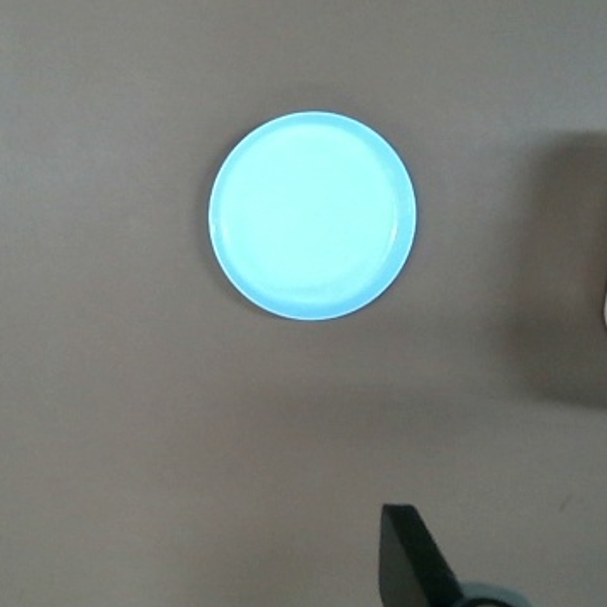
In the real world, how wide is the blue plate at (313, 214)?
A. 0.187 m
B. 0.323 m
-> A. 0.187 m
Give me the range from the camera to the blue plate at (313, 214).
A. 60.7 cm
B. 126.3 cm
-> A. 60.7 cm
